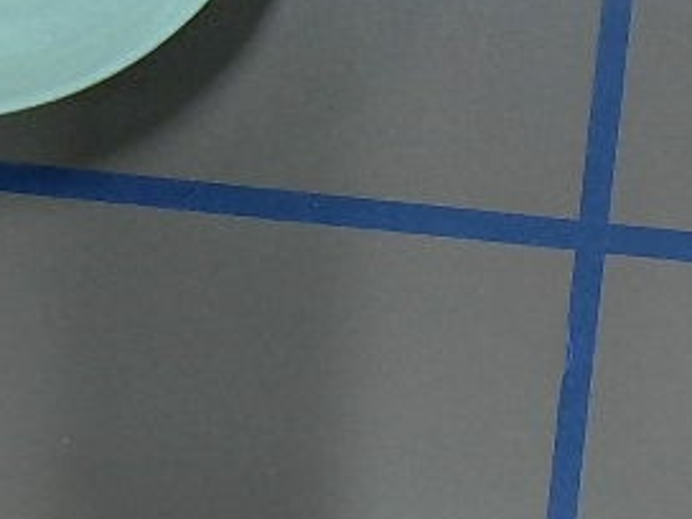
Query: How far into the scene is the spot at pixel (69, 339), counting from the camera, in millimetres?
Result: 419 millimetres
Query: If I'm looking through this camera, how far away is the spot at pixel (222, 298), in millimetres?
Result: 414 millimetres
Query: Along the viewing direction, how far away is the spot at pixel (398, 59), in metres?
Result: 0.412 metres
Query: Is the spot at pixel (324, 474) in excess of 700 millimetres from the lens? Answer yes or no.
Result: no
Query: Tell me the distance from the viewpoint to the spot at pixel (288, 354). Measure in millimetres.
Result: 411 millimetres
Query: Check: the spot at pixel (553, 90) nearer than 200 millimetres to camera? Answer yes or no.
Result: no
